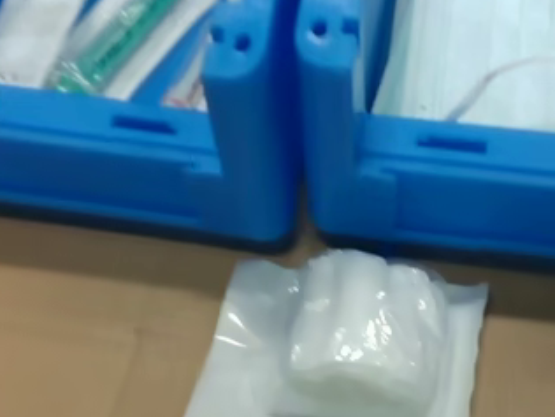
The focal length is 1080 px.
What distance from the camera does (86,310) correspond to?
0.37 metres

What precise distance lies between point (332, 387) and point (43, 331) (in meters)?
0.10

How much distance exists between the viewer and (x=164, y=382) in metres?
0.34

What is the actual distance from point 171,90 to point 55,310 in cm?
9.8

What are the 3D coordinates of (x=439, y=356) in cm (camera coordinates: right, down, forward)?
(4.9, 4.4, 32.3)

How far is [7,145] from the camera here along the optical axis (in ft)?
1.13

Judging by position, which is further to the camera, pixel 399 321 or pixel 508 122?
pixel 508 122

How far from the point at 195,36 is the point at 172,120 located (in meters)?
0.10

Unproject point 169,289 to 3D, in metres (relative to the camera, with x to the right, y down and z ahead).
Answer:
(-0.037, 0.028, 0.370)

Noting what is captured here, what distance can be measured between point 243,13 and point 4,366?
0.471 ft

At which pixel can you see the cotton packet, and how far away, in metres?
(346, 363), 0.311 metres

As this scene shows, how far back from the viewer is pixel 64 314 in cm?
36.6

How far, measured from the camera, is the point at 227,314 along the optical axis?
35.5cm

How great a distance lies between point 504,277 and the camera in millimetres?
363

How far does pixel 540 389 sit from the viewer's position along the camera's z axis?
1.099ft

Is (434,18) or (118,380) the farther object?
(434,18)

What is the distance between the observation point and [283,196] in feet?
1.13

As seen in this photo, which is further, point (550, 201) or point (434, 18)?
point (434, 18)
